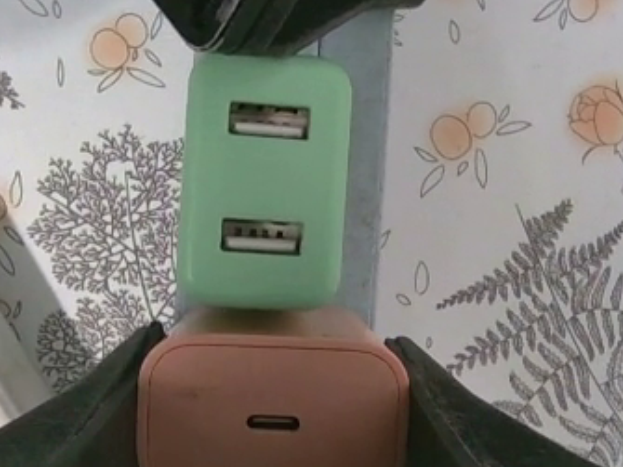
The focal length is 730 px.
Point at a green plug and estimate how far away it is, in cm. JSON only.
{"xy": [268, 118], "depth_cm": 10.9}
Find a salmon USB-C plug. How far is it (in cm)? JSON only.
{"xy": [268, 410], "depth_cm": 11.2}
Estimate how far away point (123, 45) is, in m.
0.190
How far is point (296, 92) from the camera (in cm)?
10.9
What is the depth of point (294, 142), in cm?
11.0
